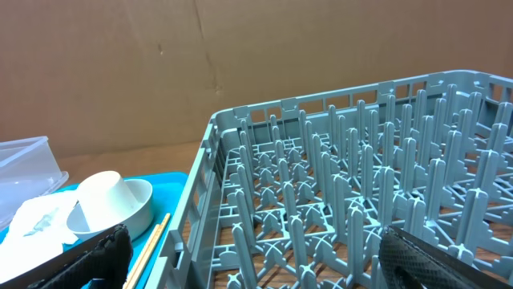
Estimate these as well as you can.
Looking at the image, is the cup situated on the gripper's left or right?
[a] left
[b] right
a
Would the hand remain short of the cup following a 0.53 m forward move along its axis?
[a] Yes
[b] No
b
